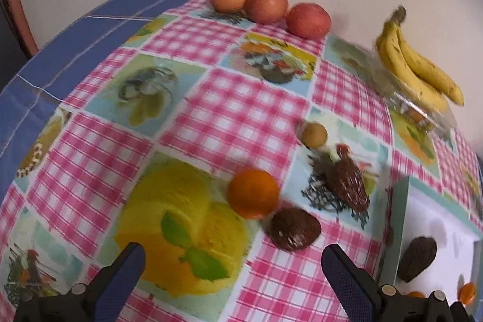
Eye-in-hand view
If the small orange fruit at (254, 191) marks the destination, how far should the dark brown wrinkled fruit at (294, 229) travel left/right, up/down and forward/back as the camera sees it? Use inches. 1.1 in left, 1.1 in up, 0.2 in forward
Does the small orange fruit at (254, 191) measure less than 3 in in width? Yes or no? yes
